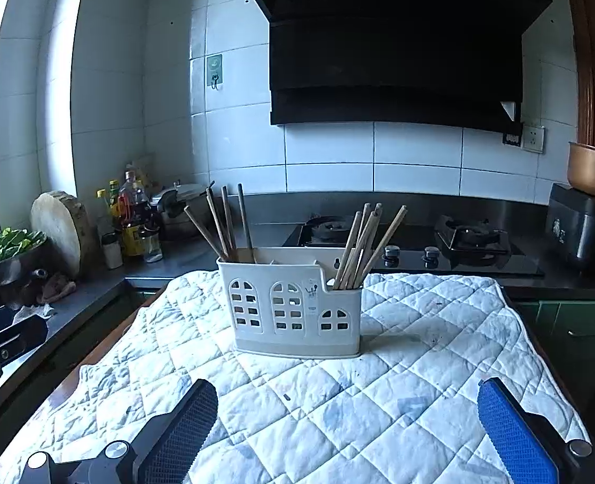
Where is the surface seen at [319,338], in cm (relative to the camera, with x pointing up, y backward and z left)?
(-13.0, -42.5, -2.8)

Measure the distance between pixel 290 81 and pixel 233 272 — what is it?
2.774ft

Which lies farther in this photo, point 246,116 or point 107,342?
point 246,116

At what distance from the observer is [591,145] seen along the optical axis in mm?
814

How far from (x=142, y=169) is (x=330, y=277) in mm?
1127

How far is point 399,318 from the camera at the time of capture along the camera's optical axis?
1.682 ft

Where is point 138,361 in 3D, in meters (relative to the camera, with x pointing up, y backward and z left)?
(-0.178, -0.450, 0.262)

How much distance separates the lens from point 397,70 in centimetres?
93.4

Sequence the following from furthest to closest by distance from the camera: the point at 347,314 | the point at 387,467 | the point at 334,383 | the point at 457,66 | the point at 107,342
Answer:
1. the point at 457,66
2. the point at 107,342
3. the point at 347,314
4. the point at 334,383
5. the point at 387,467

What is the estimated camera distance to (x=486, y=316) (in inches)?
19.08

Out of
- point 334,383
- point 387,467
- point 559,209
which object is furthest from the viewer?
point 559,209

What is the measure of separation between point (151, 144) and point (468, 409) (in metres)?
1.453

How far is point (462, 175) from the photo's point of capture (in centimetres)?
106.8

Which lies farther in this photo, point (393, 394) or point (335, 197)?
point (335, 197)

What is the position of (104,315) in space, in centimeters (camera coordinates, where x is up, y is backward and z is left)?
(-17.6, -76.7, 53.9)

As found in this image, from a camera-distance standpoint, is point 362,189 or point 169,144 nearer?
point 362,189

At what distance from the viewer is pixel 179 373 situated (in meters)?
0.421

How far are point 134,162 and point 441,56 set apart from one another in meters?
1.205

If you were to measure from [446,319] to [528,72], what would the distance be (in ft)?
3.515

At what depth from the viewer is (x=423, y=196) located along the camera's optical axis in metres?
1.104

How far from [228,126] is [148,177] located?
40.8 cm

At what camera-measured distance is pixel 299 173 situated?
3.960 feet

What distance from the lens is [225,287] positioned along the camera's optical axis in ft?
1.423
